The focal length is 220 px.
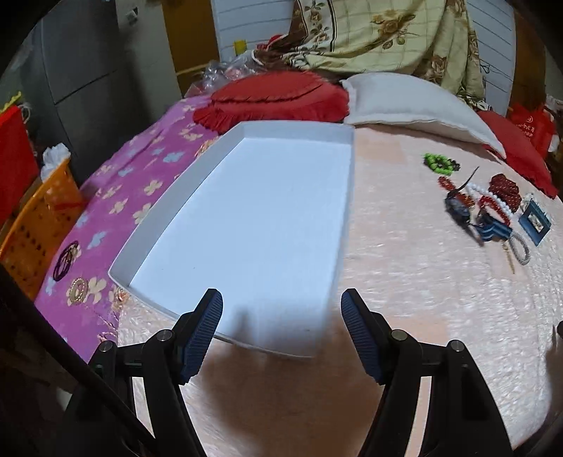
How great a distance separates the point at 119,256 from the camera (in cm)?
17.9

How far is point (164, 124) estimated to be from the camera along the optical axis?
0.52 m

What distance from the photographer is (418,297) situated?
0.523 feet

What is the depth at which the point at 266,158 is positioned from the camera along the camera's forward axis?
309 millimetres

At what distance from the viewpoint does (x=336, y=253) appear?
193 mm

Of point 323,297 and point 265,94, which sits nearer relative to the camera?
point 323,297

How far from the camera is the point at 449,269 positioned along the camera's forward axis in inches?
6.75

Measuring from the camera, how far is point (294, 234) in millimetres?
211

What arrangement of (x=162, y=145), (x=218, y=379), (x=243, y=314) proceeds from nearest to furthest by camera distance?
(x=218, y=379) < (x=243, y=314) < (x=162, y=145)

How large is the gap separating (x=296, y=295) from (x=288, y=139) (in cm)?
27.3

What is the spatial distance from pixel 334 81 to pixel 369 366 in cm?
92.2

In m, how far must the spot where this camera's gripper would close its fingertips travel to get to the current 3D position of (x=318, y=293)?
0.05

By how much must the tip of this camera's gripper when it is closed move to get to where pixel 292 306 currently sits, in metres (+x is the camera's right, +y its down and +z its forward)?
(0.009, 0.021, 0.035)

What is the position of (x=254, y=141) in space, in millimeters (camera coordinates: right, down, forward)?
(-48, -165, 352)

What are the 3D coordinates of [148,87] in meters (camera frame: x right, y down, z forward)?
(-0.966, -1.078, 1.061)

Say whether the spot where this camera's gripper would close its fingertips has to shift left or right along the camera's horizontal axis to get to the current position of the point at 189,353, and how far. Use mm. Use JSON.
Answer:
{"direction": "left", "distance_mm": 34}

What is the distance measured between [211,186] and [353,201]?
0.19 meters

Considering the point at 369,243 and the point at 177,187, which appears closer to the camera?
the point at 369,243

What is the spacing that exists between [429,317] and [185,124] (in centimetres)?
63.8

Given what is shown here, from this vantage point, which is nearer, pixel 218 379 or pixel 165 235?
pixel 218 379

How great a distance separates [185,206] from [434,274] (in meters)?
0.30

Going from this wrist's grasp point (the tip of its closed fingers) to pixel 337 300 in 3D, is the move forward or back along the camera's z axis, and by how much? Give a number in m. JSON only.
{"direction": "forward", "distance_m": 0.035}

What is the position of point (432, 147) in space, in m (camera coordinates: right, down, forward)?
(0.305, -0.179, 0.332)

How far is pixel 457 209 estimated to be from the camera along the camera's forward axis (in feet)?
0.68

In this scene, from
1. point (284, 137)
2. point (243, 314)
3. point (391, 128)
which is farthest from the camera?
point (391, 128)

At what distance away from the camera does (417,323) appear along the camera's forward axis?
0.475 ft

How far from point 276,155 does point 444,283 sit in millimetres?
280
